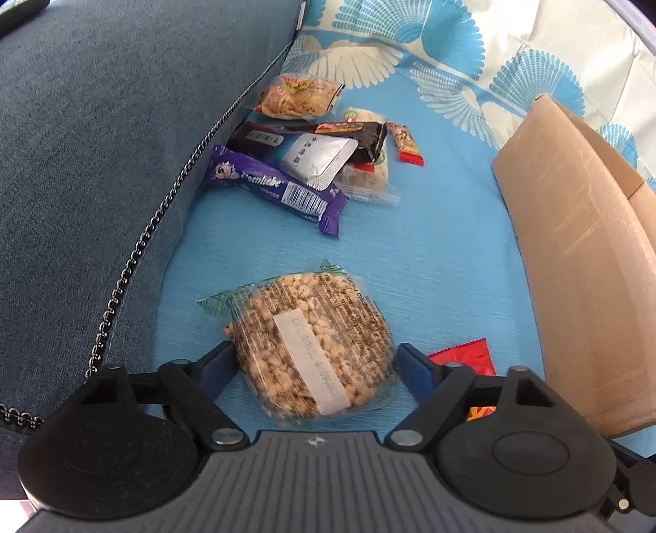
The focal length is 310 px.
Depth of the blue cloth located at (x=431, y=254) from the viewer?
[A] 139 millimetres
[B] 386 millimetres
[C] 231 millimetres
C
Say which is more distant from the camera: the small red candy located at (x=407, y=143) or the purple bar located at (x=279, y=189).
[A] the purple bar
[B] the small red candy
B
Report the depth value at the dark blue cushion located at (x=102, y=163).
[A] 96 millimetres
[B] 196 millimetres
A
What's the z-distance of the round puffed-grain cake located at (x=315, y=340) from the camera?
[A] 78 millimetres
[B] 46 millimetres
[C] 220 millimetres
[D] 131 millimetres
D
